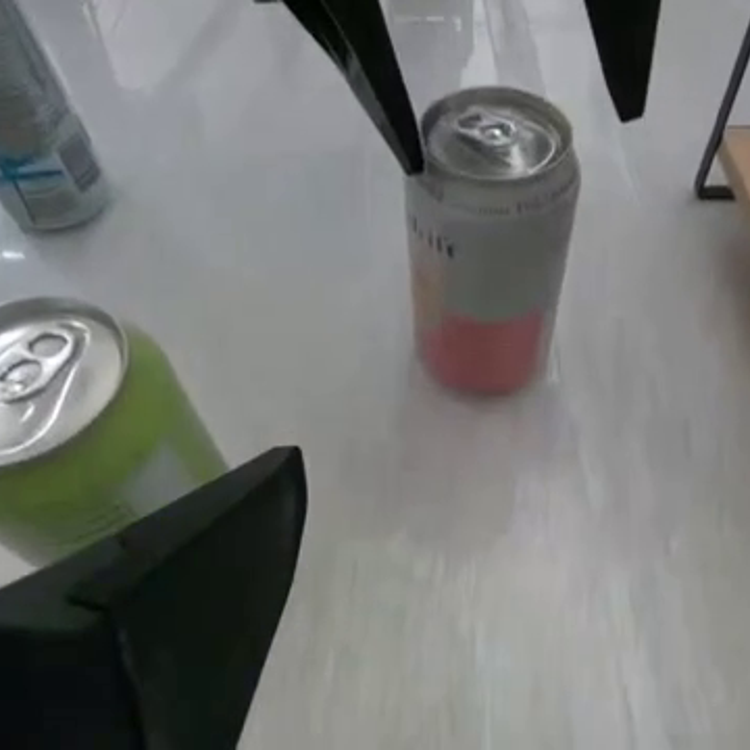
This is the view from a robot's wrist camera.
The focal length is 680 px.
- Leave the leftmost of the two items and take the other. Which one gets taken, the tall can at pixel (x=492, y=196) or the Sanzo can at pixel (x=63, y=444)?
- the tall can
- To approach the Sanzo can at pixel (x=63, y=444) from its side facing toward the gripper, should you come in from the right or left, in the camera's view?
- right
- Would a small move of the gripper to the camera's right take it farther from the silver lid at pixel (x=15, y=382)?
- yes
- With a horizontal ruler's zero at the left edge of the photo, which has the larger reading, the silver lid or the tall can at pixel (x=492, y=196)?
- the tall can
